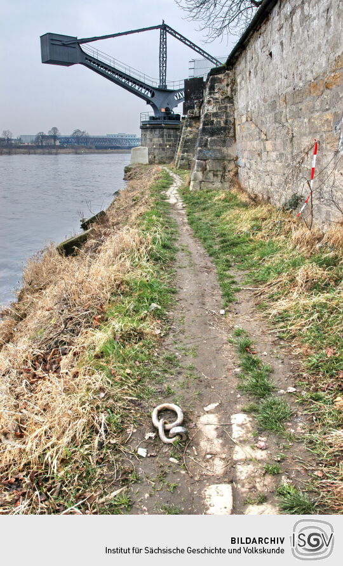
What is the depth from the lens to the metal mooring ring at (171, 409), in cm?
285.4
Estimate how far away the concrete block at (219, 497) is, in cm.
223.8
